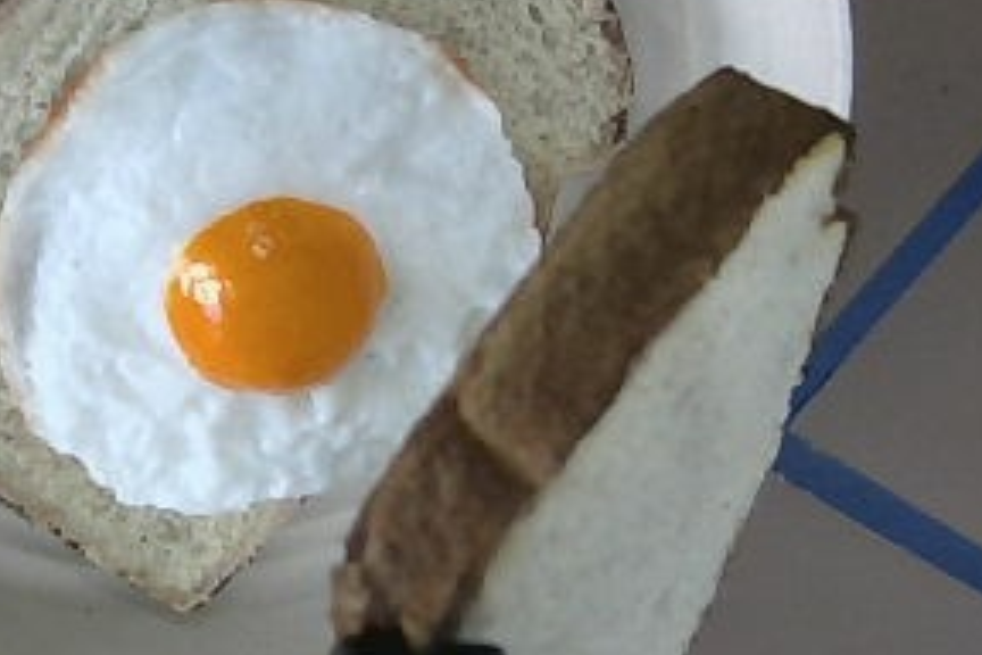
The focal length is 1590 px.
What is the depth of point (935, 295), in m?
0.329
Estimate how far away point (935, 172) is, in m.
0.314
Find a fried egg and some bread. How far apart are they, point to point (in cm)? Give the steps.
Fried egg: pixel (267, 220), depth: about 24.5 cm
Bread: pixel (554, 516), depth: about 15.7 cm
Offset in the image plane: about 4.0 cm
Depth offset = 24.5 - 15.7 = 8.8 cm
Total distance = sqrt(offset in the image plane^2 + depth offset^2) = sqrt(4.0^2 + 8.8^2) = 9.7 cm
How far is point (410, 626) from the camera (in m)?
0.151
